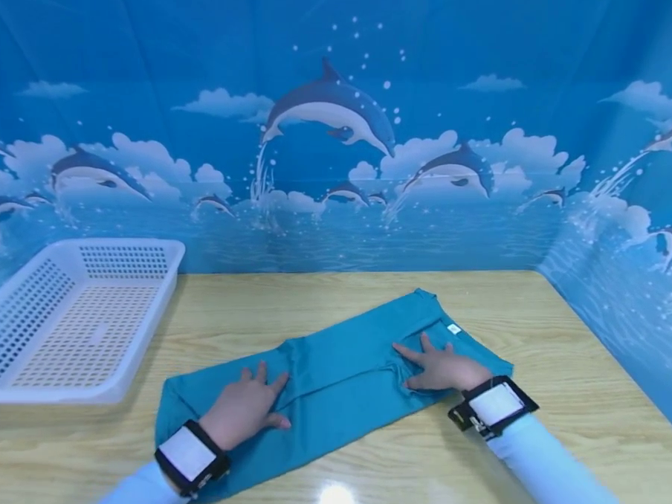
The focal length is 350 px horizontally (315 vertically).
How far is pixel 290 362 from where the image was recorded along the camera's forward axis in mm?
564

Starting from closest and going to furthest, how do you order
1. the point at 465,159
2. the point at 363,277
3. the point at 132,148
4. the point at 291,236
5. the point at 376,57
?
the point at 376,57 < the point at 132,148 < the point at 465,159 < the point at 291,236 < the point at 363,277

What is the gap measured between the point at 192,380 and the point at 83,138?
43.6cm

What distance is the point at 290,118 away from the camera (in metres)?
0.492

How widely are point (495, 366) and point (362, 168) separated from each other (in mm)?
407

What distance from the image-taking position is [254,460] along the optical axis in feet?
1.454

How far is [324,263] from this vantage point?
0.746 meters

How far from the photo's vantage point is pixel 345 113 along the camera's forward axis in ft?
1.618

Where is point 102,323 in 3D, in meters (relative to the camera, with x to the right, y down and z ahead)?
(-0.420, 0.143, 0.606)

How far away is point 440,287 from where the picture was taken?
746 millimetres

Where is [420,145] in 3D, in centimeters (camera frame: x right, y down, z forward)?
(12.7, -17.7, 54.4)

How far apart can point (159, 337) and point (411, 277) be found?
512mm

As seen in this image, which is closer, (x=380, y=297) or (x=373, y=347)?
(x=373, y=347)

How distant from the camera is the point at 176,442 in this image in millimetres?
366

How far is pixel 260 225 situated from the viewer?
0.640 metres

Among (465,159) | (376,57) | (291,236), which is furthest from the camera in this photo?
(291,236)

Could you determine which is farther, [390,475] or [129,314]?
[129,314]

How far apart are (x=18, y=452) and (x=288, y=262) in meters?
0.509

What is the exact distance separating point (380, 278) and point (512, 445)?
409 millimetres

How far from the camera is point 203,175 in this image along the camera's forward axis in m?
0.549

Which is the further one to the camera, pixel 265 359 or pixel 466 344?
pixel 466 344

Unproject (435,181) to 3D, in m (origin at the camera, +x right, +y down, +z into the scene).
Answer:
(0.165, -0.129, 0.600)

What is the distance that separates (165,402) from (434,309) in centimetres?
48.7
